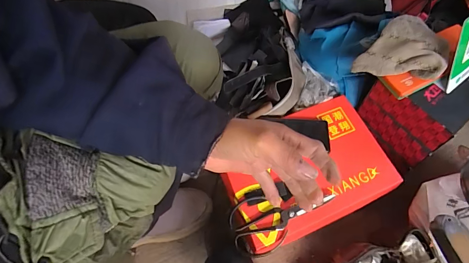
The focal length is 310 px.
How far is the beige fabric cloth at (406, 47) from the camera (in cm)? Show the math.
Edges: (354, 59), (448, 64)
Actual size: about 17.4 cm
Apparent size = sqrt((448 - 354)^2 + (64 - 59)^2) = 94 px
Distance from the camera = focal length * actual size / apparent size = 310 * 17.4 / 94 = 57.4 cm
